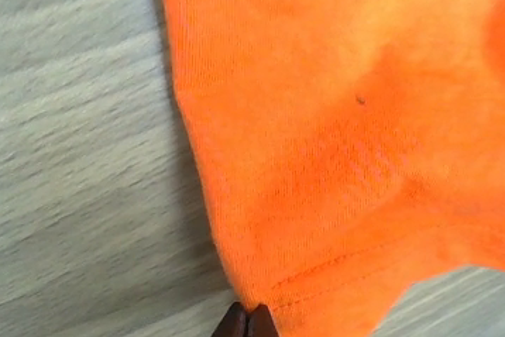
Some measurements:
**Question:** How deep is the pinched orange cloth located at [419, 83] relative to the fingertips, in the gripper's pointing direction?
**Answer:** Roughly 5.0 cm.

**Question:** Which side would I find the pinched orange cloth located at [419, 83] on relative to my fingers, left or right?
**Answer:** Right.

